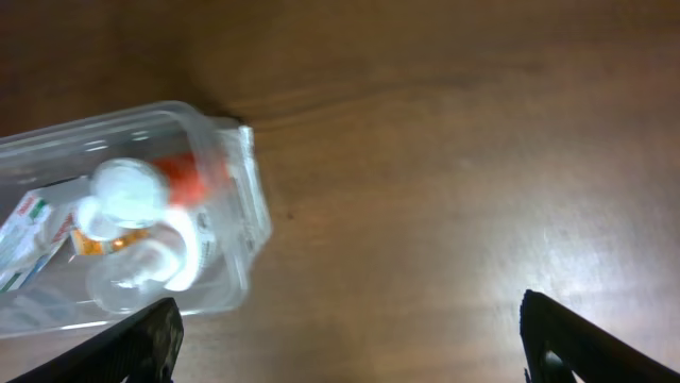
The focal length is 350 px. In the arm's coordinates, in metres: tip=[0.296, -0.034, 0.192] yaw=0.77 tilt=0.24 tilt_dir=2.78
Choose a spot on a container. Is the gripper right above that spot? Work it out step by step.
Container: at (62, 309)
Spot straight below the gripper: (363, 181)
Error right in the picture ≈ -0.314 m
Error up in the picture ≈ -0.146 m
Picture right, in the arm's axes = (cos(yaw), sin(yaw)) = (cos(0.77), sin(0.77)) = (0.718, 0.696)
Picture up, in the arm's axes = (-sin(yaw), cos(yaw)) = (-0.696, 0.718)
Move = error right × picture right + error up × picture up = -0.314 × (0.718, 0.696) + (-0.146) × (-0.696, 0.718) = (-0.124, -0.323) m
New position = tip + move = (0.296, -0.034) + (-0.124, -0.323) = (0.172, -0.357) m
Length of the move = √((-0.124)² + (-0.323)²) = 0.346 m
Lined up (within 0.02 m)? 0.346 ≥ 0.02, so no
